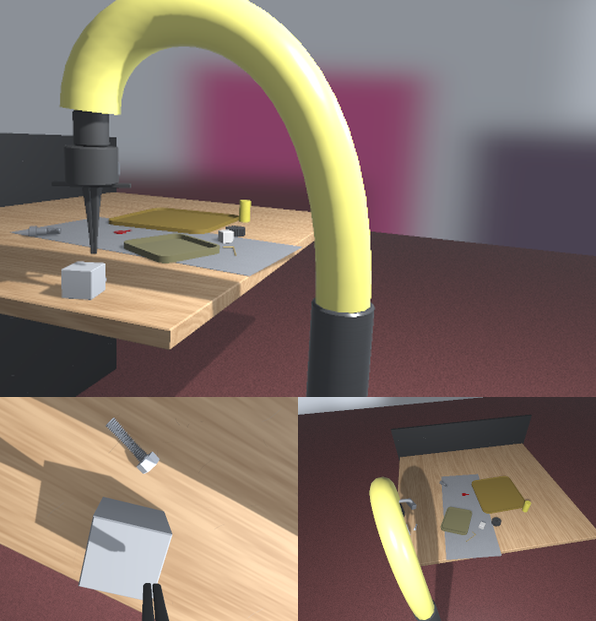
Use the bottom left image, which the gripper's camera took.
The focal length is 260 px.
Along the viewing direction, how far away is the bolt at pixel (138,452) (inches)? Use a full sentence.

In this image, the depth of the bolt at pixel (138,452) is roughly 6.3 inches.

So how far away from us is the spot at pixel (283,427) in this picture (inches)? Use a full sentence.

Along the camera's viewing axis, the spot at pixel (283,427) is 6.7 inches out.

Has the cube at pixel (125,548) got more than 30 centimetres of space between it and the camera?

No

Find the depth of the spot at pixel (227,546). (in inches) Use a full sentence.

The spot at pixel (227,546) is at a depth of 7.5 inches.

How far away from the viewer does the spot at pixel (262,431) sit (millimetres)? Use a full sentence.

The distance from the camera to the spot at pixel (262,431) is 170 millimetres.

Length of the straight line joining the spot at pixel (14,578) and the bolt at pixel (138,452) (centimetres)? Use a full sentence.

The bolt at pixel (138,452) lies at a distance from the spot at pixel (14,578) of about 110.7 centimetres.

